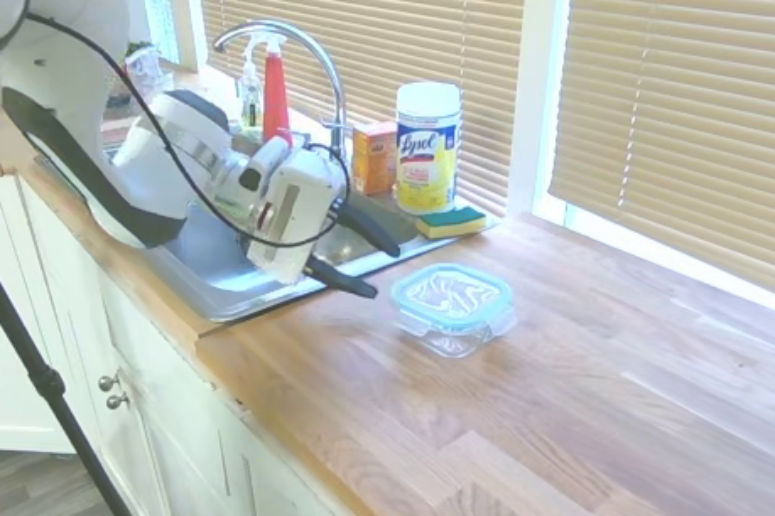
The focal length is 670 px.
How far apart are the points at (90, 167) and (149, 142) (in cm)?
10.3
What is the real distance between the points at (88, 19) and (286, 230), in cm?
35.9
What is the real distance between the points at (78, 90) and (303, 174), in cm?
26.3
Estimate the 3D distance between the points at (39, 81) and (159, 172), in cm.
17.8
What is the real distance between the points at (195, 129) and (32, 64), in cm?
20.5
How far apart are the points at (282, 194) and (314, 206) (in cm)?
4.3
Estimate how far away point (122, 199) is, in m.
0.660
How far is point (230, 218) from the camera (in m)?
0.810
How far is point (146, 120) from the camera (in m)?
0.707
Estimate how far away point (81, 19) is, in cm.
50.2
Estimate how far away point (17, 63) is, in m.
0.512
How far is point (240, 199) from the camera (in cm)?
79.0
